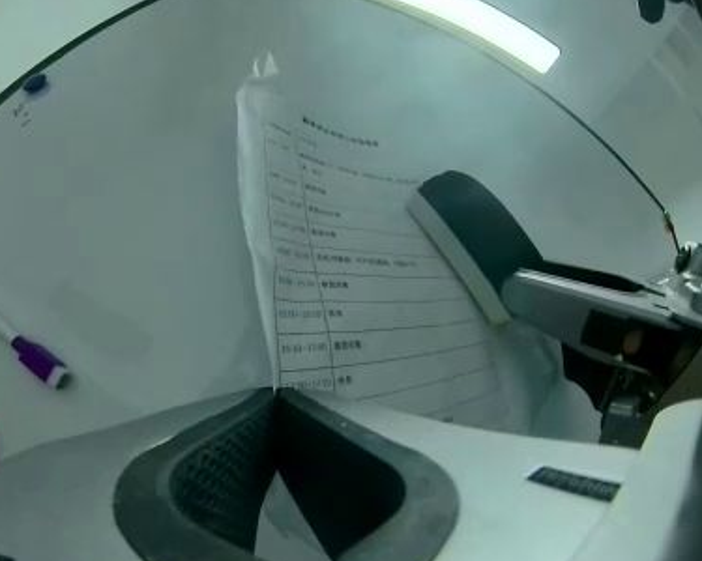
Query: Estimate how far the spot at (x=43, y=421) lies from the spot at (x=345, y=120) in the physical scene.
Options: 180 millimetres | 101 millimetres | 57 millimetres | 320 millimetres
Result: 320 millimetres
Query: Estimate how far the spot at (x=431, y=354) lies from the spot at (x=463, y=208) in the physical scene.
Options: 41 millimetres | 26 millimetres | 103 millimetres | 65 millimetres
Result: 103 millimetres
Query: Estimate how far the spot at (x=246, y=148) lies from the spot at (x=171, y=335) in the physical scene.
Options: 1003 millimetres | 522 millimetres | 141 millimetres | 272 millimetres
Result: 141 millimetres
Query: Do you think the spot at (x=43, y=421) or the spot at (x=463, y=208) is closer to the camera?
Options: the spot at (x=43, y=421) | the spot at (x=463, y=208)
Result: the spot at (x=43, y=421)
Query: Range to the spot at (x=431, y=354)?
Options: 355 millimetres | 186 millimetres | 1301 millimetres | 680 millimetres
Result: 186 millimetres
Query: Let me know the depth of the spot at (x=171, y=335).
Options: 137 millimetres | 206 millimetres | 312 millimetres | 471 millimetres
Result: 137 millimetres
